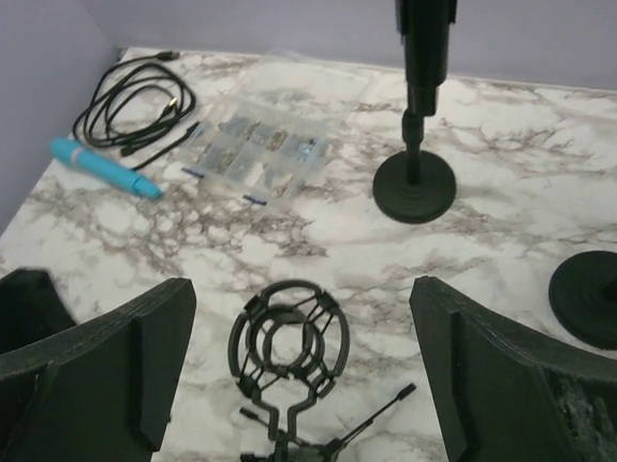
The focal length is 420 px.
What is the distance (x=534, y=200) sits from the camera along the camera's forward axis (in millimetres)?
520

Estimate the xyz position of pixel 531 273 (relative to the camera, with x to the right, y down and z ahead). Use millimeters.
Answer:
(261, 50, 482)

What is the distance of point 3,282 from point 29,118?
2.106ft

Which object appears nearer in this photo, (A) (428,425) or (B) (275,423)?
(B) (275,423)

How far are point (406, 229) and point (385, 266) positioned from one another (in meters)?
0.056

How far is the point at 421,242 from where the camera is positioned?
53.1 centimetres

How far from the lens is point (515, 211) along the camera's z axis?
20.46 inches

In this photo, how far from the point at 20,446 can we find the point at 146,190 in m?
0.624

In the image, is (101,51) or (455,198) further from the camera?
(101,51)

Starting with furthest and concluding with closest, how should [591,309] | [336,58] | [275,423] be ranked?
[336,58]
[591,309]
[275,423]

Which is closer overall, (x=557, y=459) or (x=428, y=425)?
(x=557, y=459)

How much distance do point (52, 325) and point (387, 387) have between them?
0.344 metres

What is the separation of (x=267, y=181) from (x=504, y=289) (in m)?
0.352

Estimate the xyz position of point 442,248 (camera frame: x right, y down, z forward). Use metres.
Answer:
(0.168, 0.021, 0.522)

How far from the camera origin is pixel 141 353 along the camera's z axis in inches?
4.16

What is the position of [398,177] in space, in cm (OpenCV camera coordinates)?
(12.1, -7.2, 56.1)

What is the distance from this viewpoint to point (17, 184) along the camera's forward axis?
752 millimetres

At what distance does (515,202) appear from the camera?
1.724ft

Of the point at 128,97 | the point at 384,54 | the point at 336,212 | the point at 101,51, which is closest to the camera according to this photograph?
the point at 336,212

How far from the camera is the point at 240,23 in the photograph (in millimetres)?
715

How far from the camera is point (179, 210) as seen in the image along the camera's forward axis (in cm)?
64.3

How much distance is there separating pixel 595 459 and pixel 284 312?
27.4 cm

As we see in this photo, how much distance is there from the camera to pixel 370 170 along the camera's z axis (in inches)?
23.47
